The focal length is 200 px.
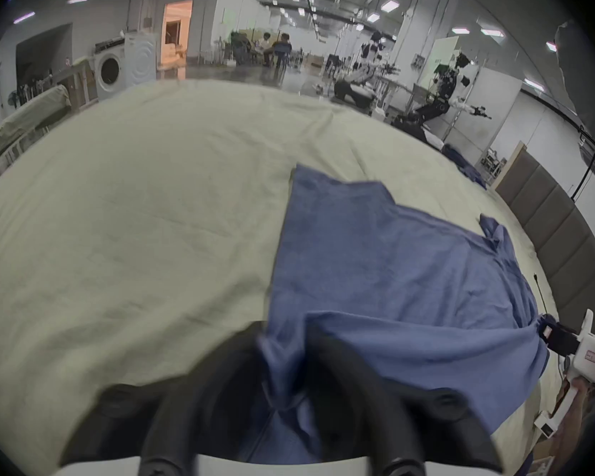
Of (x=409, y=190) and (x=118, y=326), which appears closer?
(x=118, y=326)

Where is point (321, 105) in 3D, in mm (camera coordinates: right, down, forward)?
(86, -449, 594)

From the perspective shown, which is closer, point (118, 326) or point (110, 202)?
point (118, 326)

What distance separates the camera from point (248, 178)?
230 millimetres

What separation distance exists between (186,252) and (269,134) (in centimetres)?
26.8

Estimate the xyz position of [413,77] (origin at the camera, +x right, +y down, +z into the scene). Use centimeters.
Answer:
(318.3, -423.7, 370.7)

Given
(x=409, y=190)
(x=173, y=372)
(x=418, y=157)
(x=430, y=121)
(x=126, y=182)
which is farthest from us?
(x=430, y=121)

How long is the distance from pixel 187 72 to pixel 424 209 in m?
5.290

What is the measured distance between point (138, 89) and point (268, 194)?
80.8cm

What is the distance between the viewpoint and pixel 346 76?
9.827 feet

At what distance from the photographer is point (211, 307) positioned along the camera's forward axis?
5.08 inches

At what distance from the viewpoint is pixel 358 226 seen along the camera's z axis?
0.222 metres

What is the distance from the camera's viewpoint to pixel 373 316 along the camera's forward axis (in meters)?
0.156

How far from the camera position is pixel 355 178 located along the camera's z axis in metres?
0.298

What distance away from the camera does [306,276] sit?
0.536ft

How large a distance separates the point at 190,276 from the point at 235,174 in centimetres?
13.9

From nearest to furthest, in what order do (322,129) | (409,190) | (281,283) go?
1. (281,283)
2. (409,190)
3. (322,129)

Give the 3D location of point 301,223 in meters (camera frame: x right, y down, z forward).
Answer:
(0.004, -0.014, 0.200)

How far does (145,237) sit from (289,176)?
182 mm

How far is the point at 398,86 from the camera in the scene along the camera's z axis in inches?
110.64

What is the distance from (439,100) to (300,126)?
8.392 ft

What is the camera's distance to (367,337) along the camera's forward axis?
12.8 centimetres

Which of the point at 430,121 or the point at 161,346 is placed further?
the point at 430,121
